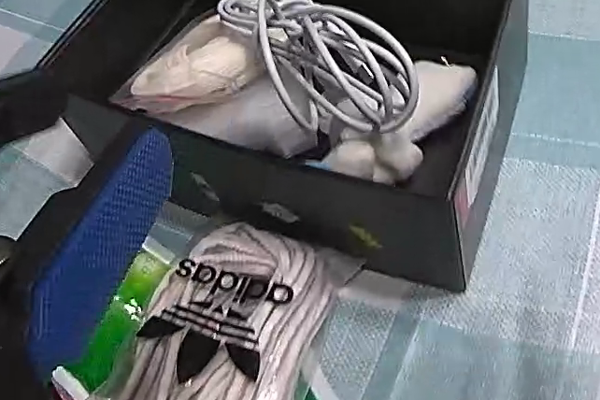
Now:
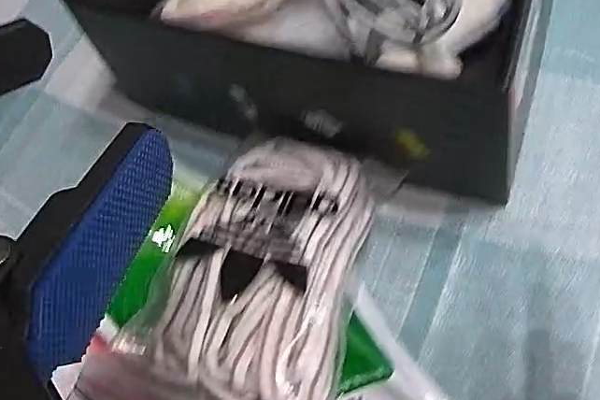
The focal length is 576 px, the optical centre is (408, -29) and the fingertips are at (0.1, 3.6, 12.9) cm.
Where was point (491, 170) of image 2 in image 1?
[446, 261]
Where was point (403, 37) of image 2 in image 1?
[362, 126]
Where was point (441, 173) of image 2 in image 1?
[397, 262]
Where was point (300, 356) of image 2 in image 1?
out of view
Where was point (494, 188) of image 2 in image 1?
[451, 278]
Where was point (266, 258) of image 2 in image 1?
[223, 341]
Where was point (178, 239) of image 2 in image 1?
[143, 314]
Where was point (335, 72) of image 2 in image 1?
[289, 165]
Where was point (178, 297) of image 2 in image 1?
[138, 374]
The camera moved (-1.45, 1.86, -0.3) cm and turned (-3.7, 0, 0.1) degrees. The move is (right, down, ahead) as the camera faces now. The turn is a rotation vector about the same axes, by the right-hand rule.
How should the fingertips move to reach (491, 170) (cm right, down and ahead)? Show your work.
Match in image 1: (446, 261)
Lens distortion: too large to triangulate
Depth ≈ 17.7 cm
Right of the camera ≈ 2.7 cm
Down from the camera ≈ 6.4 cm
From the fingertips = (right, down, depth) − fingertips = (2.7, 6.4, 17.7) − (0.1, 3.6, 12.9) = (2.6, 2.8, 4.8) cm
If I closed now, would that point be between the fingertips? no
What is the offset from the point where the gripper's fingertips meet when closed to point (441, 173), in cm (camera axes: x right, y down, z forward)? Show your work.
Match in image 1: (397, 262)
Lens distortion: too large to triangulate
Depth ≈ 18.8 cm
Right of the camera ≈ 1.1 cm
Down from the camera ≈ 6.9 cm
From the fingertips = (right, down, depth) − fingertips = (1.1, 6.9, 18.8) − (0.1, 3.6, 12.9) = (1.0, 3.3, 5.9) cm
If I closed now, would that point be between the fingertips? no
